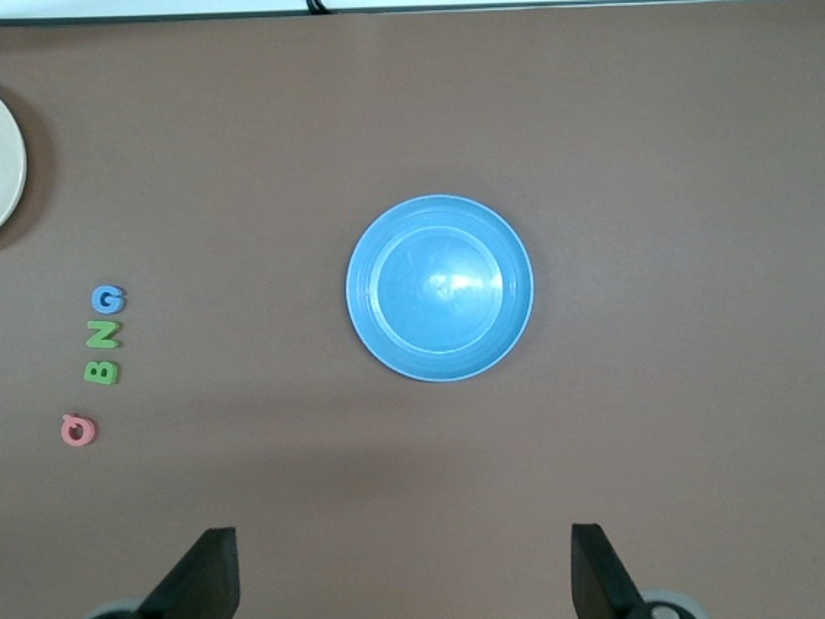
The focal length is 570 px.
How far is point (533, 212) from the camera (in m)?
0.62
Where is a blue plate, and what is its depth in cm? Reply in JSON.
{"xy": [440, 272], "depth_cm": 61.6}
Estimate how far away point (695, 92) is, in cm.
61.4
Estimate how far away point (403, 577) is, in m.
0.63
